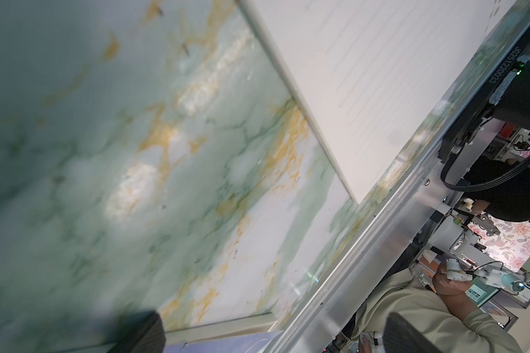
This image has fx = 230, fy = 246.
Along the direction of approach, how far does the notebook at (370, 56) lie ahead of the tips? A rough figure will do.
4 centimetres
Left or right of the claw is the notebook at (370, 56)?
right
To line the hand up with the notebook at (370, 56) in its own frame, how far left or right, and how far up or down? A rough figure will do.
right by 4 centimetres / up by 9 centimetres
